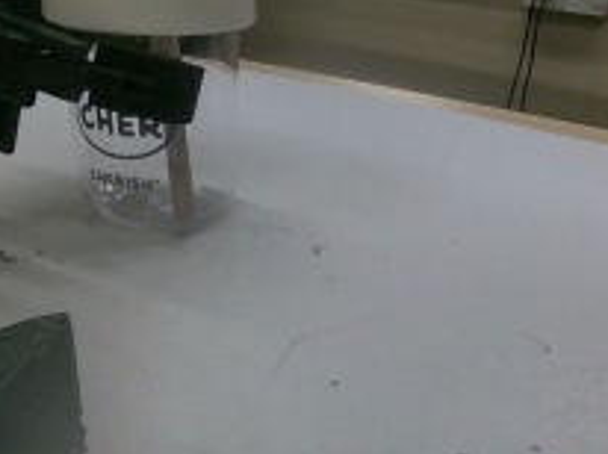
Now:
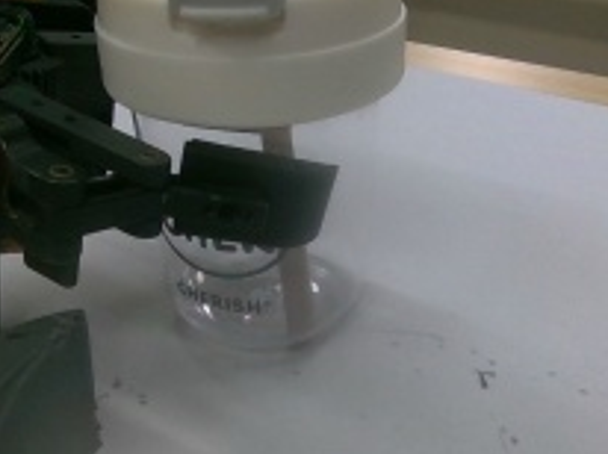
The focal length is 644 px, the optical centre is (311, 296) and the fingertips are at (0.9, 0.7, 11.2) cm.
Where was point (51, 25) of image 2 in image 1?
out of view
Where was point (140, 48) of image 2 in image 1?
out of view
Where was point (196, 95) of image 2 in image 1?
[107, 11]
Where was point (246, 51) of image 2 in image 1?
out of view
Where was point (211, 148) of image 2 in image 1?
[116, 47]
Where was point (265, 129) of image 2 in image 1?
[153, 40]
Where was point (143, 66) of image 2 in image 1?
out of view
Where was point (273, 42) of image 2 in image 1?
out of view
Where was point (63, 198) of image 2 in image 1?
[16, 54]
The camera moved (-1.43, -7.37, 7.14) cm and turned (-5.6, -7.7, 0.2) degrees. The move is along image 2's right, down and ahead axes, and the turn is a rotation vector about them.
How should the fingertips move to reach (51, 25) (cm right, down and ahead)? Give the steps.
Same point in image 1: out of view, so can't triangulate
Depth by eye ~ 20.4 cm
Right of the camera = (x - centre x) * depth / focal length = (51 - 311) * 20.4 / 644 = -8.2 cm
Down from the camera = (y - centre y) * depth / focal length = (25 - 296) * 20.4 / 644 = -8.6 cm
From the fingertips = (right, down, depth) - fingertips = (-8.2, -8.6, 20.4) - (0.9, 0.7, 11.2) = (-9.1, -9.3, 9.2) cm
Is that point where the fingertips would close? no
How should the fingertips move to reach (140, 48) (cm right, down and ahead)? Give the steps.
Same point in image 1: out of view, so can't triangulate
Depth by eye ~ 14.0 cm
Right of the camera = (x - centre x) * depth / focal length = (140 - 311) * 14.0 / 644 = -3.7 cm
Down from the camera = (y - centre y) * depth / focal length = (48 - 296) * 14.0 / 644 = -5.4 cm
From the fingertips = (right, down, depth) - fingertips = (-3.7, -5.4, 14.0) - (0.9, 0.7, 11.2) = (-4.6, -6.1, 2.8) cm
Is that point where the fingertips would close? no
